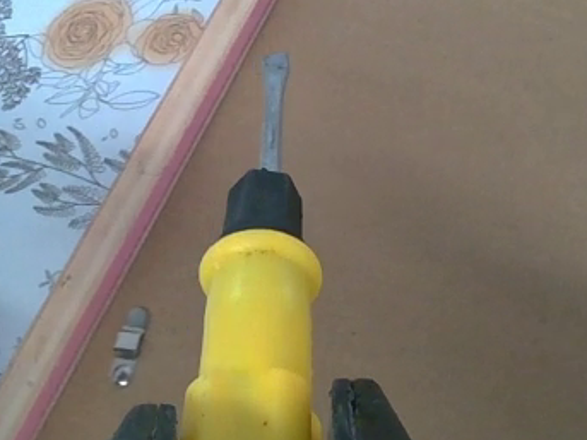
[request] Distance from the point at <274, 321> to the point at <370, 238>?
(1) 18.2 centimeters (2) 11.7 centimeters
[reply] 2
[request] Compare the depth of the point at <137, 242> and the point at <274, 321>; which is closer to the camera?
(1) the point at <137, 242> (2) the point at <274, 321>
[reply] 2
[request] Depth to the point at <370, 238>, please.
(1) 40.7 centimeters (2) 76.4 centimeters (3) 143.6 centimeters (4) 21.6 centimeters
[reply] 4
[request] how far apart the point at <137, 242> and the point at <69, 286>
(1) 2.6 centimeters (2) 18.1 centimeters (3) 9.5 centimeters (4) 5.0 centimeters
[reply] 1
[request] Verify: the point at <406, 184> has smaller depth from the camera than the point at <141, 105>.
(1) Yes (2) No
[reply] 1
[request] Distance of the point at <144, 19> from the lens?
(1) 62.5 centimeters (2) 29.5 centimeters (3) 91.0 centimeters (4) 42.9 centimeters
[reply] 2
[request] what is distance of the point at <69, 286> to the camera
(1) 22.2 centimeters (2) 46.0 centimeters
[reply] 1
